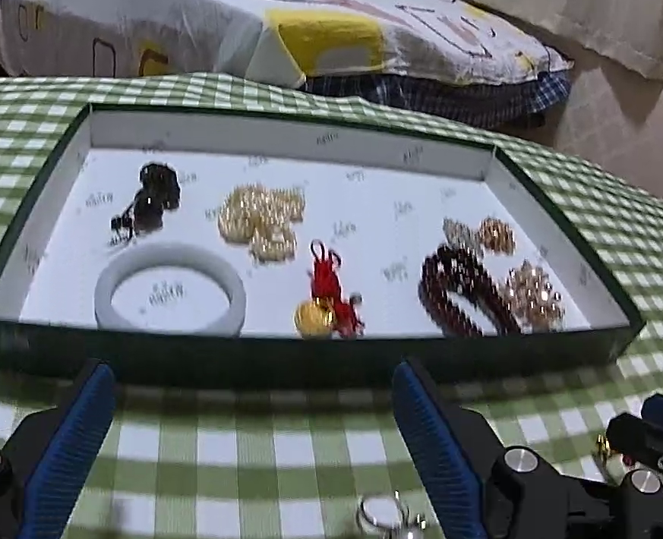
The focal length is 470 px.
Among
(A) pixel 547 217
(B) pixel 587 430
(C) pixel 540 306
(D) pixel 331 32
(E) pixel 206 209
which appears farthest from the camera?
(D) pixel 331 32

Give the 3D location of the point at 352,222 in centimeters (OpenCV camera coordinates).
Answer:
(1.4, -2.9, 29.6)

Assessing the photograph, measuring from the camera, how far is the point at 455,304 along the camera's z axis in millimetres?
255

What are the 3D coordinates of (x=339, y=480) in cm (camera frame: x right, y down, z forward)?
(0.5, 7.8, 16.3)

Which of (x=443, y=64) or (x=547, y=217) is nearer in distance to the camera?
(x=547, y=217)

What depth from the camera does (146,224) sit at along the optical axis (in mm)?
245

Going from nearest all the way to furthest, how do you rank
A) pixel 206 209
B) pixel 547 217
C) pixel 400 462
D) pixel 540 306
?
pixel 400 462 < pixel 540 306 < pixel 206 209 < pixel 547 217

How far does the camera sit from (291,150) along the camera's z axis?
0.340 meters

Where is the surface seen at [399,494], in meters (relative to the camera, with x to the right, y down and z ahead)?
(0.028, 0.085, 0.163)

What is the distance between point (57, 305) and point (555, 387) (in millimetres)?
252

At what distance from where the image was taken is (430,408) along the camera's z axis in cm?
9.9

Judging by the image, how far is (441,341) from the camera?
0.597ft

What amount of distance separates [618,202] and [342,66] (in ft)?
1.323

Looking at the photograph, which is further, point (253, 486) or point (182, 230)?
point (182, 230)

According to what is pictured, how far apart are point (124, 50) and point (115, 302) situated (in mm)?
662

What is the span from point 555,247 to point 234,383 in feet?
0.806

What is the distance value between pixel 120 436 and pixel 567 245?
292 millimetres

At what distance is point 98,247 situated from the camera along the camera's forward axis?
22.3 centimetres

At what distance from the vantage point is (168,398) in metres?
0.171

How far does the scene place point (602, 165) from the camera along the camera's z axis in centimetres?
156.0

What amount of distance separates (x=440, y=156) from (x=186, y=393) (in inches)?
11.17

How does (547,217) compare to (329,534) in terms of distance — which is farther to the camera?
(547,217)

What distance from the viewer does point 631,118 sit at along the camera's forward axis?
141.0 centimetres
